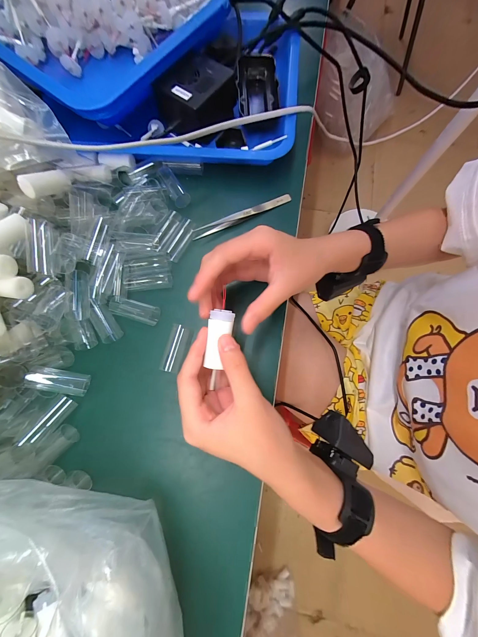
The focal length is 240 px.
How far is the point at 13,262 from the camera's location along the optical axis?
22.1 cm

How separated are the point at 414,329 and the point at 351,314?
0.433 ft

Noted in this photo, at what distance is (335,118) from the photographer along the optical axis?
1134 millimetres

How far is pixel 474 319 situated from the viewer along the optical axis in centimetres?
24.6

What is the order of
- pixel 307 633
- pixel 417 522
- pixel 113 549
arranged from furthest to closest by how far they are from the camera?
pixel 307 633
pixel 417 522
pixel 113 549

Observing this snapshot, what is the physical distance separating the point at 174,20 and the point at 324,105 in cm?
108.4

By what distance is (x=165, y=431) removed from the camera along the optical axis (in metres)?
0.238

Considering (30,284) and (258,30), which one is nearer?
(30,284)

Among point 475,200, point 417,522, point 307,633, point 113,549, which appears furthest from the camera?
point 307,633

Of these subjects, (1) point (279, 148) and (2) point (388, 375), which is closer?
(1) point (279, 148)

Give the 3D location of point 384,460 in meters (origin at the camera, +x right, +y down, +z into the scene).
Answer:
(0.210, 0.205, 0.352)

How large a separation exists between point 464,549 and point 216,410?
25.9cm

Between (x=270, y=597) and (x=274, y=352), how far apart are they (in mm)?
982

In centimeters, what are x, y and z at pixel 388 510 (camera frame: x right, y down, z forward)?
(13.9, 17.7, 22.5)

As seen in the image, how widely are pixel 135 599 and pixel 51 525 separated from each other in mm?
72

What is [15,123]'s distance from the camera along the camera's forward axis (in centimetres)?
22.4

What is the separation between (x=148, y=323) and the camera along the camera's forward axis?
263 millimetres

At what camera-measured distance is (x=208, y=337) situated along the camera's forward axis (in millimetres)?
199

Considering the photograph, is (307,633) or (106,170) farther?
(307,633)

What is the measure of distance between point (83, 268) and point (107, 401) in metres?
0.141

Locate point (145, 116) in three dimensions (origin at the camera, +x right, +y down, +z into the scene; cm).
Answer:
(-12.6, -27.1, 32.6)

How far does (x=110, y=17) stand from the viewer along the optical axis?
0.881 feet

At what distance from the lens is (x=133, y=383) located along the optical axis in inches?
9.85
